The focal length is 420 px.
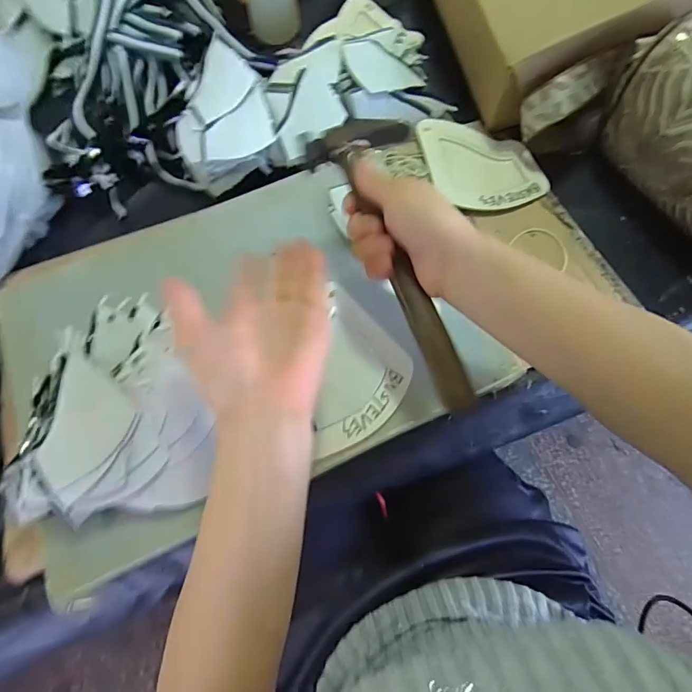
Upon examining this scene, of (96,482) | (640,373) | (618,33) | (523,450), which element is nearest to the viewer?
(640,373)

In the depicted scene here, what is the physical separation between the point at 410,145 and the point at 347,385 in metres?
0.293

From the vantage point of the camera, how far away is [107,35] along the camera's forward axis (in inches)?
20.16

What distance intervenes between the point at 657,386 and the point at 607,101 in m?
0.350

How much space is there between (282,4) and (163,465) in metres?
0.569

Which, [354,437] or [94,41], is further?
[94,41]

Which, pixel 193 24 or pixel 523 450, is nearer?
pixel 193 24

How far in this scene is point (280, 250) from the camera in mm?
333

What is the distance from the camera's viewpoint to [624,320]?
25.7 cm

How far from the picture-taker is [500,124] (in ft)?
1.529

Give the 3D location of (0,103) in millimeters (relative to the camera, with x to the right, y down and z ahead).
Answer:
(-330, -232, 403)

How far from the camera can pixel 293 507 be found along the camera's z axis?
24.8cm

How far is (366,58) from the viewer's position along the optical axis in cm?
46.6

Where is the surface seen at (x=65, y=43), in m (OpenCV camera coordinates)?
(-0.348, -0.375, 0.523)

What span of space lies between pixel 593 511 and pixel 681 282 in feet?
2.575

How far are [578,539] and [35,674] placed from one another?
3.672 feet

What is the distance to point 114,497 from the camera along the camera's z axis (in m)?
0.304

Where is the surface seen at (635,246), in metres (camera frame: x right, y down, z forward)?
(0.303, -0.104, 0.442)

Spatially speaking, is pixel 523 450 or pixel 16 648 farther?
pixel 523 450

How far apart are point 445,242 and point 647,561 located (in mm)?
1070

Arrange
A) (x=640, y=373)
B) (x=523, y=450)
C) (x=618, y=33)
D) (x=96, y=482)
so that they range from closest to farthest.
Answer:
(x=640, y=373) < (x=96, y=482) < (x=618, y=33) < (x=523, y=450)

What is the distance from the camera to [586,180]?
48.5cm

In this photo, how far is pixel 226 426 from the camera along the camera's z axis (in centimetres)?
23.7
